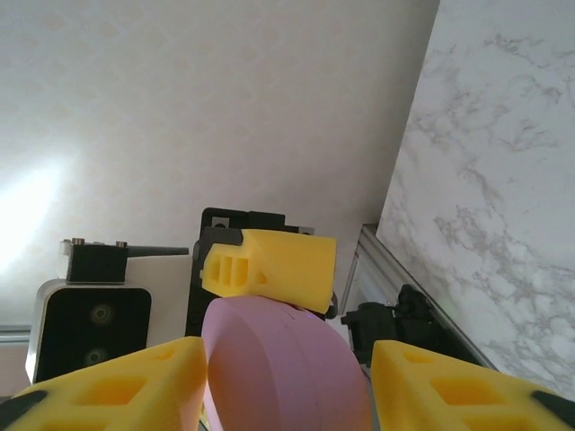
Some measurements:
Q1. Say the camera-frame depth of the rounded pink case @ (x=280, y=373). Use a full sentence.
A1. The rounded pink case @ (x=280, y=373) appears at a camera distance of 7.7 centimeters.

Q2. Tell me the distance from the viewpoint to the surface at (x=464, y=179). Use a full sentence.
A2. Along the camera's viewing axis, the surface at (x=464, y=179) is 50.6 centimeters out.

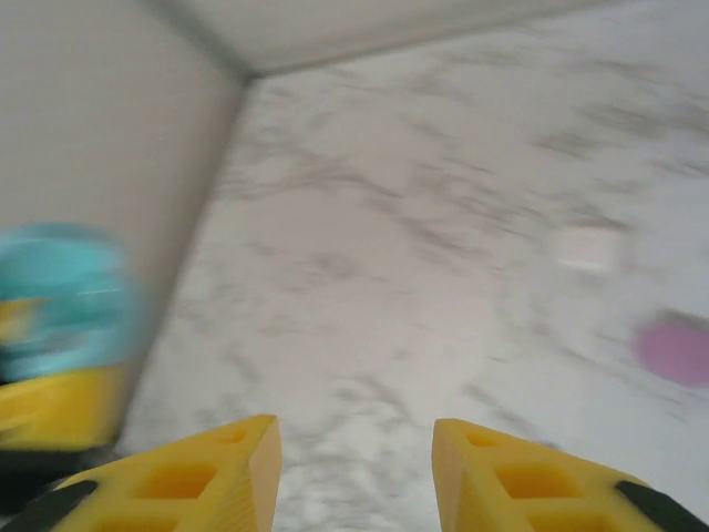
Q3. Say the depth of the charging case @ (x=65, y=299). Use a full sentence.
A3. The charging case @ (x=65, y=299) appears at a camera distance of 17.8 centimeters.

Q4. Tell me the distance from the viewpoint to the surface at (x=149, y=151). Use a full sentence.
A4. Along the camera's viewing axis, the surface at (x=149, y=151) is 75.5 centimeters out.

